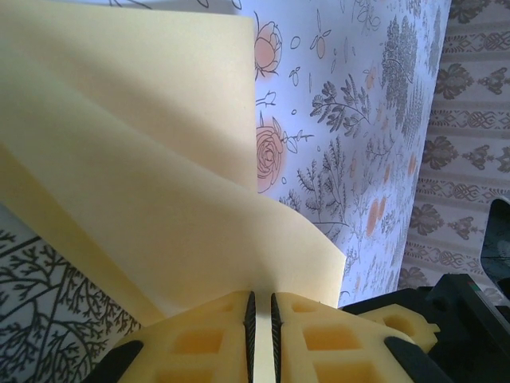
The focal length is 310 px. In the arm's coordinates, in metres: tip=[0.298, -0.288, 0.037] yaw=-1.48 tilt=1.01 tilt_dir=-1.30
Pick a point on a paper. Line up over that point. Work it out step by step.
Paper: pixel (176, 237)
Going straight down, the gripper lands at: (234, 294)
Gap right in the image ≈ -0.016 m
Gap up in the image ≈ 0.025 m
Image right, in the arm's axes = (cos(yaw), sin(yaw)) = (cos(-1.48), sin(-1.48)) = (0.091, -0.996)
Image up, in the arm's axes = (-sin(yaw), cos(yaw)) = (0.996, 0.091)
Move = gap right · image right + gap up · image up = -0.016 · (0.091, -0.996) + 0.025 · (0.996, 0.091) = (0.023, 0.018) m
New position = tip + move = (0.298, -0.288) + (0.023, 0.018) = (0.321, -0.270) m
Length of the move = √(0.023² + 0.018²) = 0.029 m
Lined up to begin with (within 0.02 m)? 0.029 ≥ 0.02, so no
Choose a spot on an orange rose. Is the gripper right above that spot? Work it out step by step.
Orange rose: pixel (269, 145)
Going straight down, the gripper lands at: (234, 294)
Gap right in the image ≈ 0.038 m
Gap up in the image ≈ 0.042 m
Image right, in the arm's axes = (cos(yaw), sin(yaw)) = (cos(-1.48), sin(-1.48)) = (0.091, -0.996)
Image up, in the arm's axes = (-sin(yaw), cos(yaw)) = (0.996, 0.091)
Move = gap right · image right + gap up · image up = 0.038 · (0.091, -0.996) + 0.042 · (0.996, 0.091) = (0.045, -0.034) m
New position = tip + move = (0.298, -0.288) + (0.045, -0.034) = (0.343, -0.322) m
Length of the move = √(0.045² + (-0.034)²) = 0.056 m
Lined up (within 0.02 m)? 0.056 ≥ 0.02, so no
